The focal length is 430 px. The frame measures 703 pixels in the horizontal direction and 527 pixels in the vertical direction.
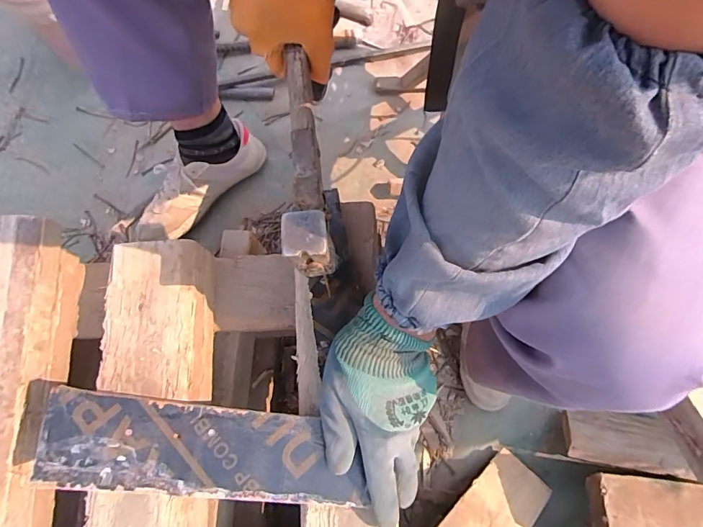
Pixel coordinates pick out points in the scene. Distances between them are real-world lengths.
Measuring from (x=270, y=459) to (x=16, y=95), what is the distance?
2.729 ft

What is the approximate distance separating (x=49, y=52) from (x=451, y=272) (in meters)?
0.899

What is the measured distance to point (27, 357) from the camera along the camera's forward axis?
41.1cm

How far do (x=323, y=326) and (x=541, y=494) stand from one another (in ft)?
1.425

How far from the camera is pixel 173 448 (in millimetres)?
351

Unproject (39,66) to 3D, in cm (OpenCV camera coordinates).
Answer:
(-57.1, -36.0, 79.1)

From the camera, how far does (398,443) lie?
1.148 ft

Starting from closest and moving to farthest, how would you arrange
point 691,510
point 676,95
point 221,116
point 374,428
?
point 676,95 < point 374,428 < point 691,510 < point 221,116

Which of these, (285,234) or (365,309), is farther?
(365,309)

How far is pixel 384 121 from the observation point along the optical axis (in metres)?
0.796

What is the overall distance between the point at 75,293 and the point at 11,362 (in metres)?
0.098

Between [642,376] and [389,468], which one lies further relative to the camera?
[389,468]

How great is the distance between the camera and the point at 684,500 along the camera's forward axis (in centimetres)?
50.7

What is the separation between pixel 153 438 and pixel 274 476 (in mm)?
104

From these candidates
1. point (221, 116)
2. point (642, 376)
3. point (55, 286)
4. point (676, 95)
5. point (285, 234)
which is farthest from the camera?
point (221, 116)

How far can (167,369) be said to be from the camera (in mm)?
405

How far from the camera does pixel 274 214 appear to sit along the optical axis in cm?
74.8

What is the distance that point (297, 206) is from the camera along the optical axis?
0.335 metres

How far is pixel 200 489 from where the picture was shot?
347 millimetres

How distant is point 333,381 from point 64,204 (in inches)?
25.26

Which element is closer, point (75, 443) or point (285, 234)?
point (285, 234)

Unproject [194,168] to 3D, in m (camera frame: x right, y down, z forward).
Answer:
(-0.241, -0.146, 0.664)

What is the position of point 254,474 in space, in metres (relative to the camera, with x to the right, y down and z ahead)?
(-0.080, 0.174, 0.355)
